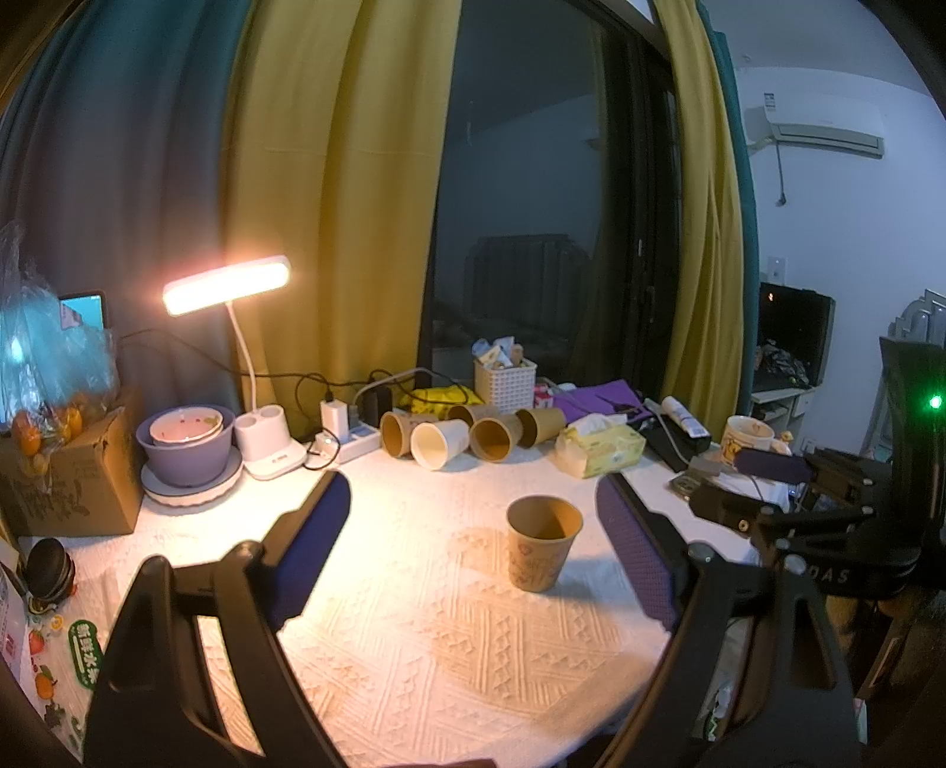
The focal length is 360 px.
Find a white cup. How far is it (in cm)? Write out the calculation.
Location: (435, 441)
Endpoints: (411, 448), (468, 442)
Apparent size = √((468 − 411)² + (448 − 442)²) = 57 px
True size ≈ 9.0 cm
Depth = focal length × true size / apparent size = 360 × 9.0 / 57 = 56.8 cm
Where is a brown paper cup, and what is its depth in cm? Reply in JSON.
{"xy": [543, 523], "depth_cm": 35.3}
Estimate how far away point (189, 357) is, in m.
0.445
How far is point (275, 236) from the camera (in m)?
0.450
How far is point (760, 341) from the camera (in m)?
1.310
